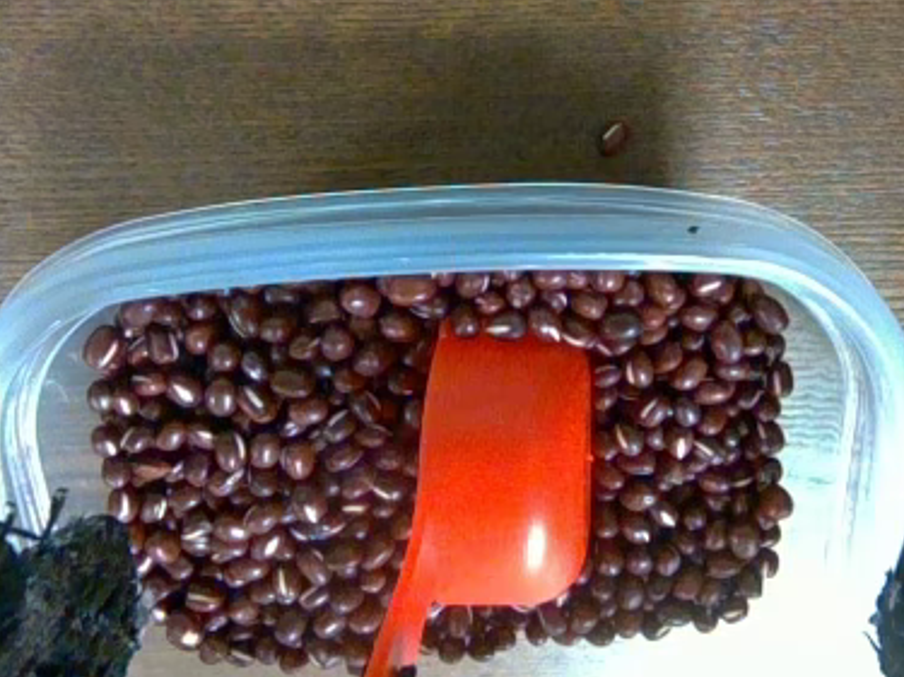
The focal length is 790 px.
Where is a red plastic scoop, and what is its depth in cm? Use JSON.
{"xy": [505, 480], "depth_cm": 13.7}
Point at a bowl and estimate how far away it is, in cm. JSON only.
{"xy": [777, 661], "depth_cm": 24.4}
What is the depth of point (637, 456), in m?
0.159
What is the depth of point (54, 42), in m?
0.174
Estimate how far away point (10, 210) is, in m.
0.185
